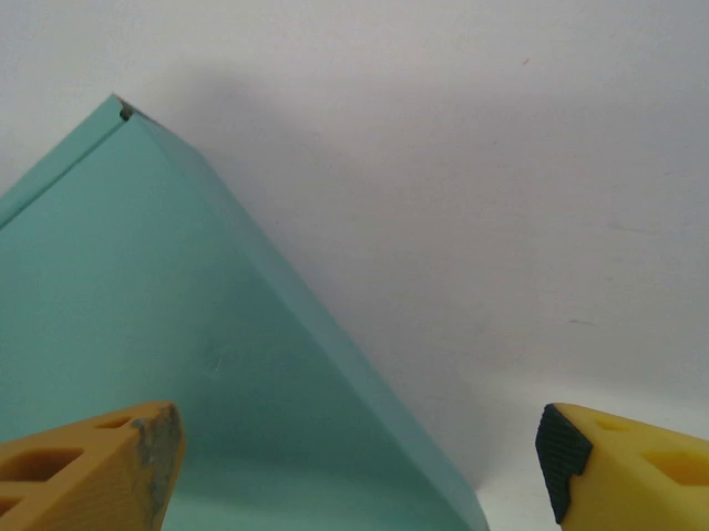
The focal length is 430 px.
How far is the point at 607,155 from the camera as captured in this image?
136mm

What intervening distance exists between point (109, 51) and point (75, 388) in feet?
0.40

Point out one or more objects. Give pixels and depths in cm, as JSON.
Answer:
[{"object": "paper box", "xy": [145, 366], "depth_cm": 11.0}]

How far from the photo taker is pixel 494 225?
0.14m

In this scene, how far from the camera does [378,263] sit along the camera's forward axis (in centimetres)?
14.4

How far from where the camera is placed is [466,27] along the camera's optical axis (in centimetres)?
14.3

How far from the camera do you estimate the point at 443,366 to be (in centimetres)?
14.0

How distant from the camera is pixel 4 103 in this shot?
0.533 ft

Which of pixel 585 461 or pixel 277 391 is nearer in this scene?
pixel 585 461

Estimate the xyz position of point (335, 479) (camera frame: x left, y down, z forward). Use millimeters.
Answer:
(5, 52, 104)

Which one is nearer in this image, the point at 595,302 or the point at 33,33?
the point at 595,302

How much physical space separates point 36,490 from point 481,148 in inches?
5.39

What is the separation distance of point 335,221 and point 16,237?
0.09 metres

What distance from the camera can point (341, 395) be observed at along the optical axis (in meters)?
0.10

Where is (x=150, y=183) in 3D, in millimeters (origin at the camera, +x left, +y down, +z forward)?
(53, -21, 110)

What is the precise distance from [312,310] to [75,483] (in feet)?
0.25

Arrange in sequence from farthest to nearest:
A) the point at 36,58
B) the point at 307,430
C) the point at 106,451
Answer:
the point at 36,58, the point at 307,430, the point at 106,451

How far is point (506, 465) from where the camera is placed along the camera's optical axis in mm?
137
